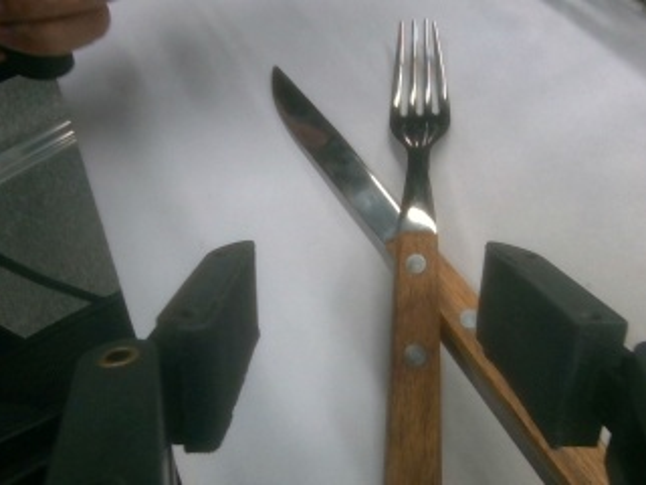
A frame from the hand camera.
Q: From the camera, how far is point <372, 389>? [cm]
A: 13.8 centimetres
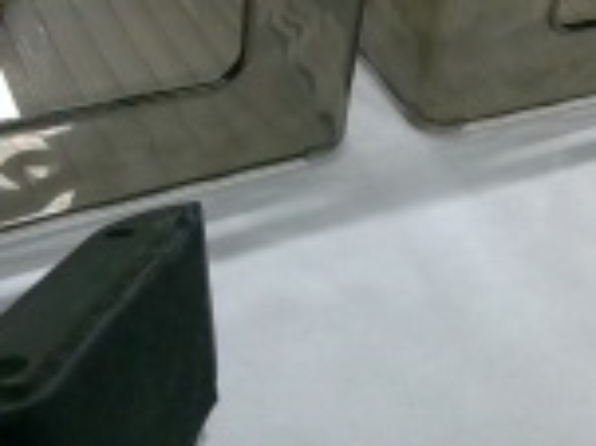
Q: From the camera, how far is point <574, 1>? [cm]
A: 30.8 centimetres
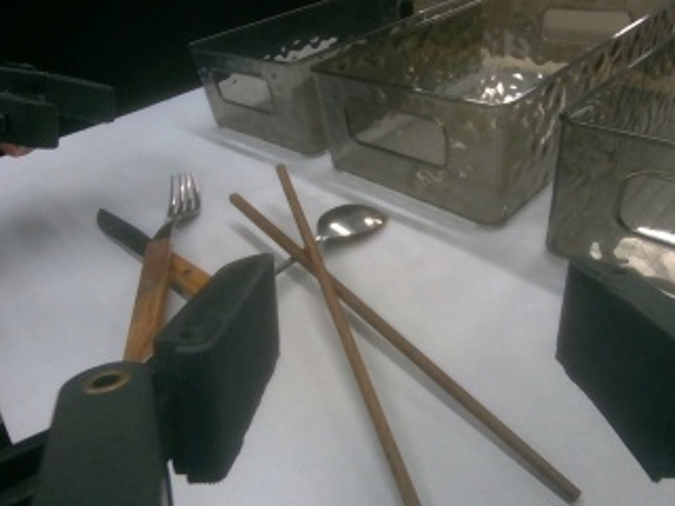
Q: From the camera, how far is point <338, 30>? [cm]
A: 53.2 centimetres
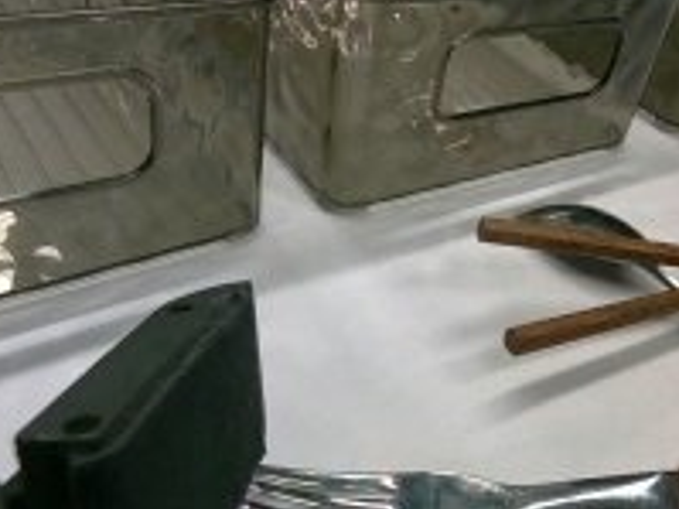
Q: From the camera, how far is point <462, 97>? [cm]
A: 32.2 centimetres
